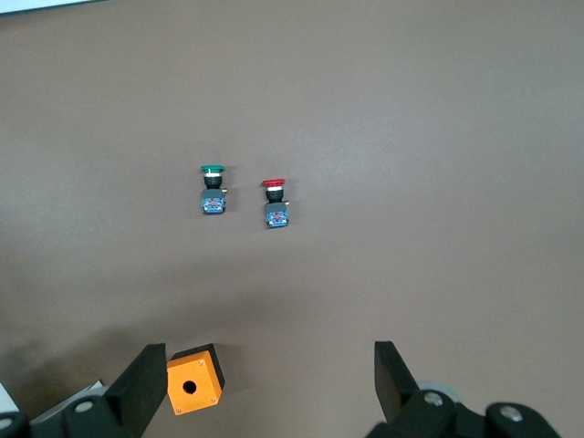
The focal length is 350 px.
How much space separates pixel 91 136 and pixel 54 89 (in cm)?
9.9

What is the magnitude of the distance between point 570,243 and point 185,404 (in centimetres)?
70.2

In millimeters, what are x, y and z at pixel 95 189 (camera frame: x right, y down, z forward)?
(-341, -53, 602)

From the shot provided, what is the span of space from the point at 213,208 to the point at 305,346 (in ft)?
0.943

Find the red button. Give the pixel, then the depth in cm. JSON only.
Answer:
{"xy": [275, 203], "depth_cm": 57.2}

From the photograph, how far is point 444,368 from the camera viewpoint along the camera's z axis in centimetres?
62.0

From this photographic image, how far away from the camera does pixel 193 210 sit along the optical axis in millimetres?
604

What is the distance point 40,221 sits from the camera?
605 millimetres

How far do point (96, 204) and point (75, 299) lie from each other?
0.172 meters

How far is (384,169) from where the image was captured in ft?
1.962

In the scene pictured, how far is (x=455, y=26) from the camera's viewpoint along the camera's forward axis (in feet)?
1.909

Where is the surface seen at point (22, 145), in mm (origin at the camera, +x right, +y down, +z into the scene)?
(-464, -128, 597)

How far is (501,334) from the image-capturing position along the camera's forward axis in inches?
24.26

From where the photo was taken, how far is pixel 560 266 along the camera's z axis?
60.8 centimetres

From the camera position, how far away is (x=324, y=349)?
2.032 ft
